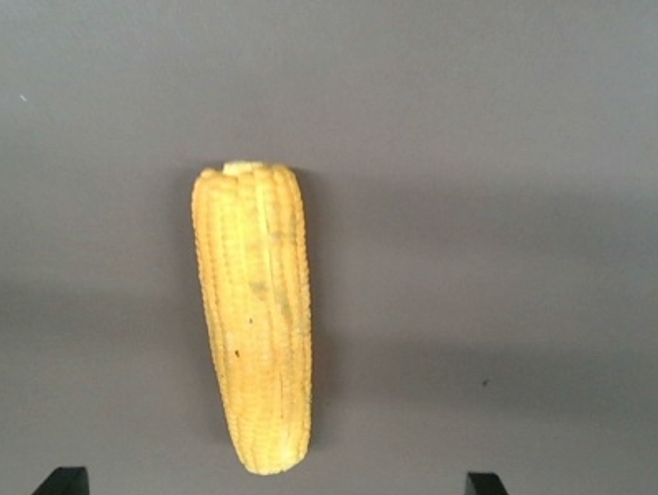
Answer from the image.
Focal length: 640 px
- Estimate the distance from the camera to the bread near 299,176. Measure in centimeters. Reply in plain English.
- I don't see any bread in this image.
- Camera-to-spot at 57,374 range in centimeters? Reply in plain English.
- Looking through the camera, the spot at 57,374 is about 35.2 cm away.
- Give a pixel on the corn, and its distance along the optical axis in centimeters.
- 255,336, 29.5 cm
- depth of the spot at 181,290
Measure in centimeters. Reply in plain English.
- From the look of it, the spot at 181,290 is 33.8 cm from the camera.
